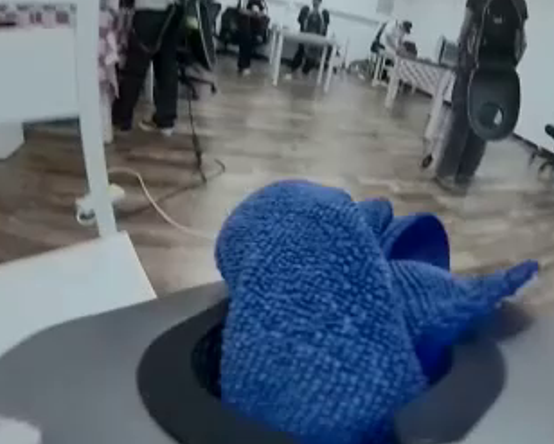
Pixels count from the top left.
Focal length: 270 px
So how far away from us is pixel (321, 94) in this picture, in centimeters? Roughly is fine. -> around 321 centimeters
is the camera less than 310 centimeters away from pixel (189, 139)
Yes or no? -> yes
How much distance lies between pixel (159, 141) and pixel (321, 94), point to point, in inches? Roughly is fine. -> around 93 inches
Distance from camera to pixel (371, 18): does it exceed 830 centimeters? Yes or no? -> no
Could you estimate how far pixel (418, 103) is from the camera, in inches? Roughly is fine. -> around 151 inches
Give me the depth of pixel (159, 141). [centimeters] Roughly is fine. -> around 162 centimeters
